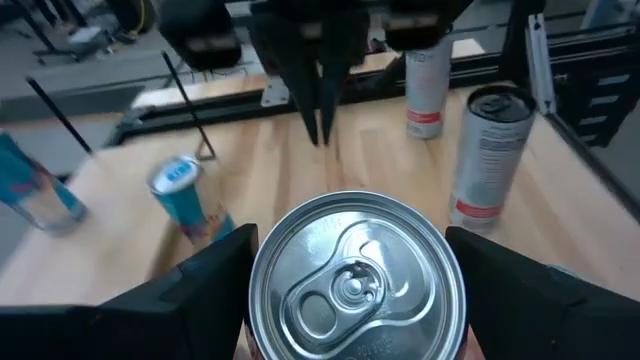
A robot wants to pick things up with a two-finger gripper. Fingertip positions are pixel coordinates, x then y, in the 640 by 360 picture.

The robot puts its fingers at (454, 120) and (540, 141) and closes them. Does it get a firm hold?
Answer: Yes

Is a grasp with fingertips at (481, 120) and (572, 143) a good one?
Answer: No

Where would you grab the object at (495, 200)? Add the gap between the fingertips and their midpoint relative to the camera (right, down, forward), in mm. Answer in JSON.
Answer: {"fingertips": [[449, 124], [541, 139]], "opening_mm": 77, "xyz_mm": [155, -47, 293]}

